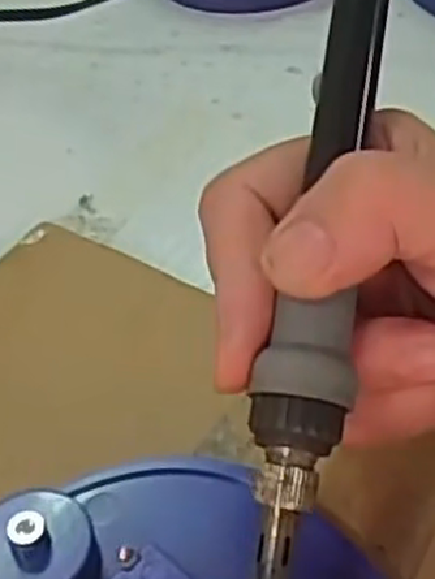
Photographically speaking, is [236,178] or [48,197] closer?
[236,178]

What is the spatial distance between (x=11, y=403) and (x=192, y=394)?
2.09 inches

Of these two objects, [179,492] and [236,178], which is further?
[179,492]

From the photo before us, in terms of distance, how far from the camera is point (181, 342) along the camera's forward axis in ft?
1.02

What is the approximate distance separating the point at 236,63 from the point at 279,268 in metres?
0.23

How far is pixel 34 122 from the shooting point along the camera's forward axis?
0.38 metres

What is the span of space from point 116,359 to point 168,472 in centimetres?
6.2

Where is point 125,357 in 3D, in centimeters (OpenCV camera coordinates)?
(-2.8, 2.1, 30.9)

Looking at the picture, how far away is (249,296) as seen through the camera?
20.7 centimetres

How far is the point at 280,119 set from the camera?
1.242ft

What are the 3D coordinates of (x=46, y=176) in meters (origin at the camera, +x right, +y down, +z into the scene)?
(-0.062, -0.042, 0.363)

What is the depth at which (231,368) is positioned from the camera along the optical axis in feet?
0.68

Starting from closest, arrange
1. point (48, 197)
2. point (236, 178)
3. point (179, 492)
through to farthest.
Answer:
point (236, 178), point (179, 492), point (48, 197)

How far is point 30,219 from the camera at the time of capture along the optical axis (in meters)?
0.35

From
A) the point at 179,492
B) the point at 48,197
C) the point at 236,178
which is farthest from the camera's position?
the point at 48,197

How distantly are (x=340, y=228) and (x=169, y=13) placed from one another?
0.26 m

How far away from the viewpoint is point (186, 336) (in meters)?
0.31

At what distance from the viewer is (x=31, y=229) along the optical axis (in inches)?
13.39

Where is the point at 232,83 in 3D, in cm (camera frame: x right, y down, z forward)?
(0.6, -8.4, 39.5)

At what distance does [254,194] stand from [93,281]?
0.377ft

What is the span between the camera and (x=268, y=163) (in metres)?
0.23

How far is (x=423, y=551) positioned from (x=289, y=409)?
0.262 feet
